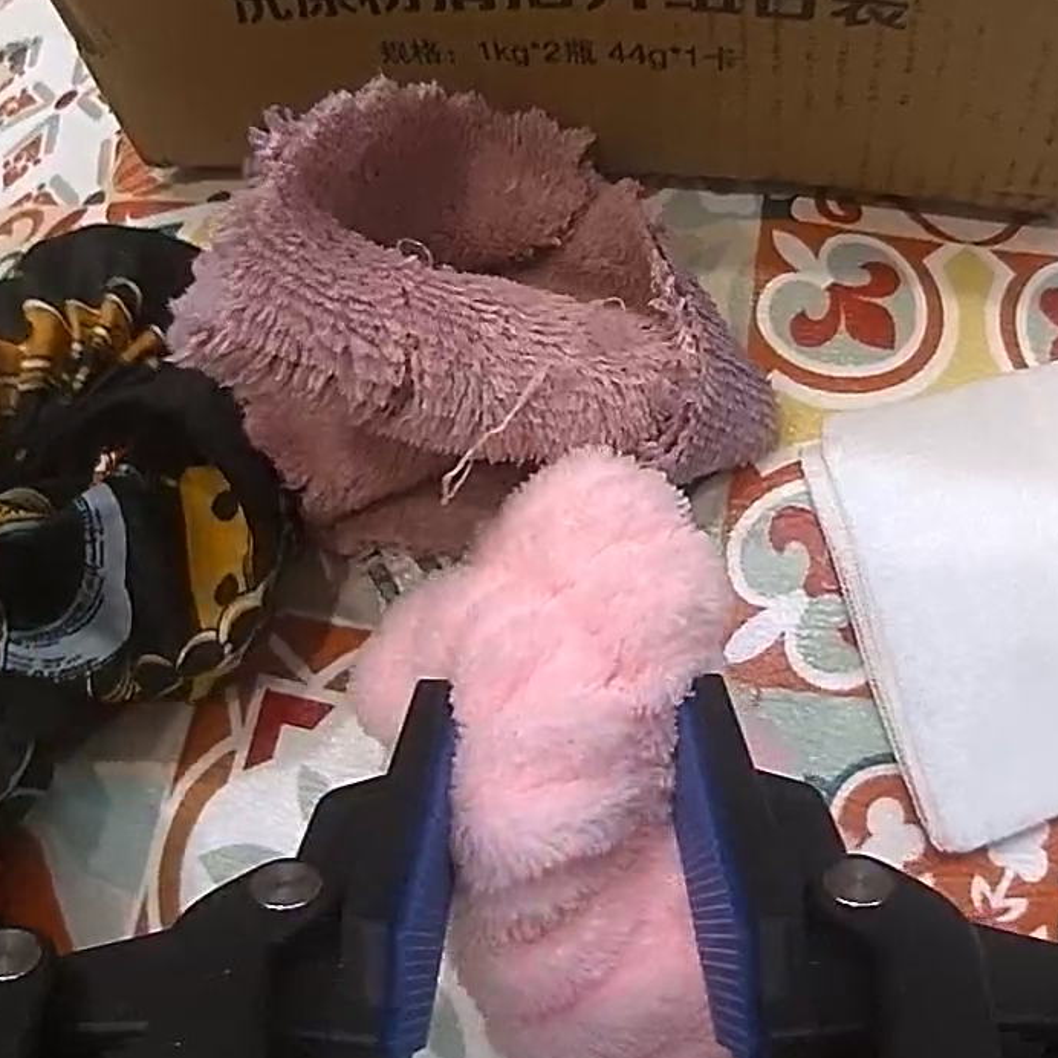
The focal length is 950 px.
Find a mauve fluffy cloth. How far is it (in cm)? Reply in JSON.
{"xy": [460, 321], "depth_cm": 12.4}
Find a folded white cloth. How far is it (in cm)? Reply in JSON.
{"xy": [1057, 583], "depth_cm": 14.3}
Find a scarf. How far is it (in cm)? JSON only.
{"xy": [92, 476], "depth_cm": 13.8}
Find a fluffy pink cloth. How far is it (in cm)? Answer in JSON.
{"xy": [567, 752], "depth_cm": 10.3}
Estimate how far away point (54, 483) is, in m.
0.137
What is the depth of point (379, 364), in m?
0.114
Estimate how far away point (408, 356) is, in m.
0.117
